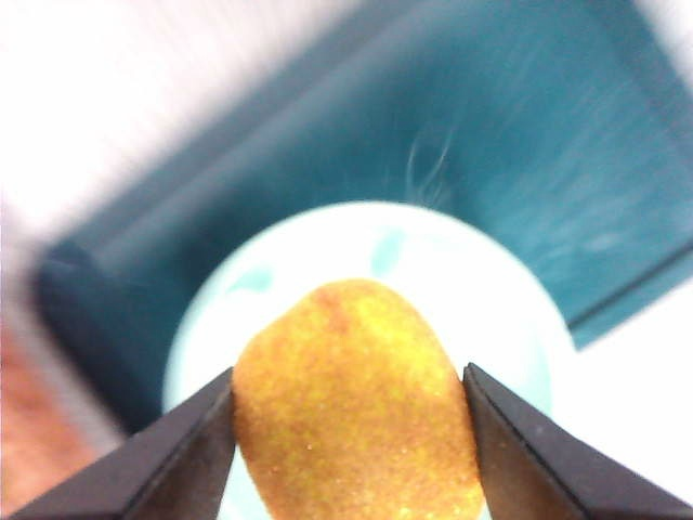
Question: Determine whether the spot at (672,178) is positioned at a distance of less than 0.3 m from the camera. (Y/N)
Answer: Y.

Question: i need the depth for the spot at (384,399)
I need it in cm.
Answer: 10.7 cm.

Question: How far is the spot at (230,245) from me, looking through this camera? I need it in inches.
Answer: 8.3 in.

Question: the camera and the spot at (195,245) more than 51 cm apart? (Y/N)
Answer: N.

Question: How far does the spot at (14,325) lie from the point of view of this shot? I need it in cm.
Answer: 21.1 cm.

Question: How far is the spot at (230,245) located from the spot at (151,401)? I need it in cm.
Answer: 7.6 cm.

